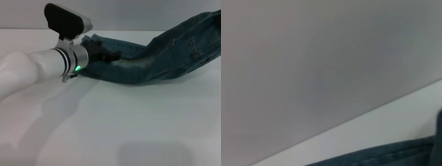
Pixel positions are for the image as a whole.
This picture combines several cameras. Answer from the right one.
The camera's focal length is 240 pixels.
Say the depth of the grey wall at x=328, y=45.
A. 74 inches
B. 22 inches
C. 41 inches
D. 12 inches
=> D. 12 inches
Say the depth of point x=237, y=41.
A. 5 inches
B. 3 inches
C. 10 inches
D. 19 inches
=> C. 10 inches
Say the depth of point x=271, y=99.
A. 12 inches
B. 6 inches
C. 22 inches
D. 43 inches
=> A. 12 inches
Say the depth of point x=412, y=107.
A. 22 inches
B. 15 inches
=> B. 15 inches
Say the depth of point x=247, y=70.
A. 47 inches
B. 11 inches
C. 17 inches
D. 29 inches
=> B. 11 inches
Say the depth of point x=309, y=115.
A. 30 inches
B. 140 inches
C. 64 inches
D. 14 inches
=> D. 14 inches
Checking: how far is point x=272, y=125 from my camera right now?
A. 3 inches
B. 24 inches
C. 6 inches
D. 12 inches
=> D. 12 inches
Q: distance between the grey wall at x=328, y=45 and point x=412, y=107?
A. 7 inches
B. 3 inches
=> A. 7 inches
